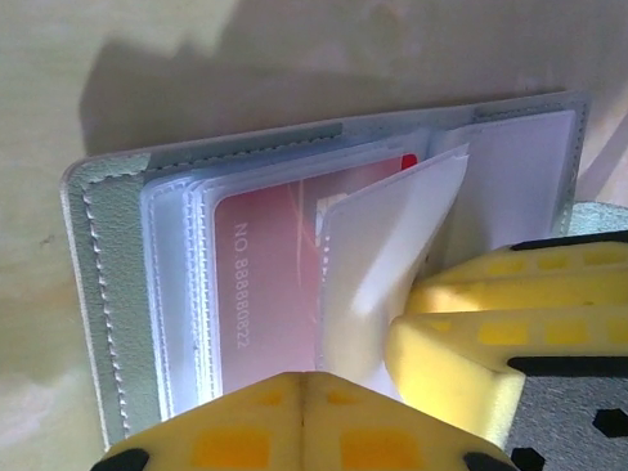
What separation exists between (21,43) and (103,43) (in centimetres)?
1.2

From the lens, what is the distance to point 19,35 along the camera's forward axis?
0.234 feet

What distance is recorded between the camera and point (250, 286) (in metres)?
0.10

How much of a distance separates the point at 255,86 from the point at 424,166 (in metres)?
0.04

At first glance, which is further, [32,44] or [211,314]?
[211,314]

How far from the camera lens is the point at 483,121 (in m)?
0.14

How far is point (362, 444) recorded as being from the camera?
7.0cm

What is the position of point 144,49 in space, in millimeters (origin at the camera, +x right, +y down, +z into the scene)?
(-29, -31, 82)

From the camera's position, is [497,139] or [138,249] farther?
[497,139]

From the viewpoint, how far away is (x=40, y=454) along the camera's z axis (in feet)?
0.32

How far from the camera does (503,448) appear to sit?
100 mm

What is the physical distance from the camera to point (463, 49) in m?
0.13

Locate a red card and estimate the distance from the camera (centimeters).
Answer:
[265, 288], 10.3 centimeters

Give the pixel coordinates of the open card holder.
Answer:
[111,288]

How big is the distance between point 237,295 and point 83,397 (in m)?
0.04

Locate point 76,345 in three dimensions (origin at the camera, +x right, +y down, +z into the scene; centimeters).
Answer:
(-4.5, 2.1, 9.4)

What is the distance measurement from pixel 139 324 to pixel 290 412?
0.112 feet

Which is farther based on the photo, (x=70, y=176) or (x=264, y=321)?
(x=264, y=321)

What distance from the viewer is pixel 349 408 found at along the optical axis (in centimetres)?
7.7
